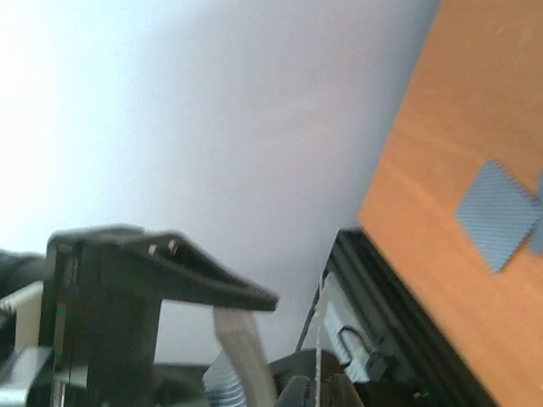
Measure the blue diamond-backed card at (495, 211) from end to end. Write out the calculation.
Real size: about 6.1 cm
Opposite edges: (473, 242), (517, 184)
Apparent size = sqrt((517 - 473)^2 + (242 - 184)^2) = 73 px
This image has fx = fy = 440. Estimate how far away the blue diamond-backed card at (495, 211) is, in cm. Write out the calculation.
Depth = focal length * real size / apparent size = 440 * 6.1 / 73 = 36.8 cm
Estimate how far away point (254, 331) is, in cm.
17.9
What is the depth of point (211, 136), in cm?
54.4
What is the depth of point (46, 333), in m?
0.196
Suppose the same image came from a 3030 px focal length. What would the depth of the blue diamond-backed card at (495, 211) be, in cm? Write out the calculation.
Depth = focal length * real size / apparent size = 3030 * 6.1 / 73 = 253.2 cm
